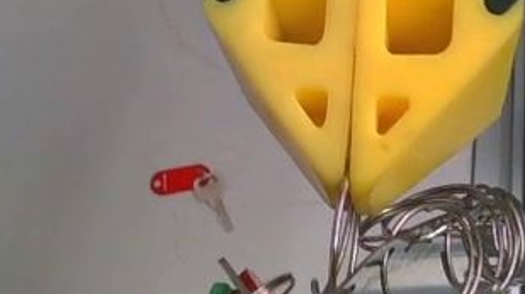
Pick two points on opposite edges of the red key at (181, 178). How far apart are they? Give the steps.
Physical span ~ 4.4 cm
Opposite edges: (150, 184), (203, 175)
Span in pixels = sqrt((203 - 150)**2 + (184 - 175)**2) = 54 px
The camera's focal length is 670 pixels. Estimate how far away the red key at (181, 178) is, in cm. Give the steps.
Distance from the camera = focal length * physical span / span in pixels = 670 * 4.4 / 54 = 54.6 cm
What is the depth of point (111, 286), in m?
0.50
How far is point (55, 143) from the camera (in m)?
0.57
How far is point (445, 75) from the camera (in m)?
0.10
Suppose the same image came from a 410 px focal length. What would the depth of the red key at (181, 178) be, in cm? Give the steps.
Distance from the camera = focal length * physical span / span in pixels = 410 * 4.4 / 54 = 33.4 cm
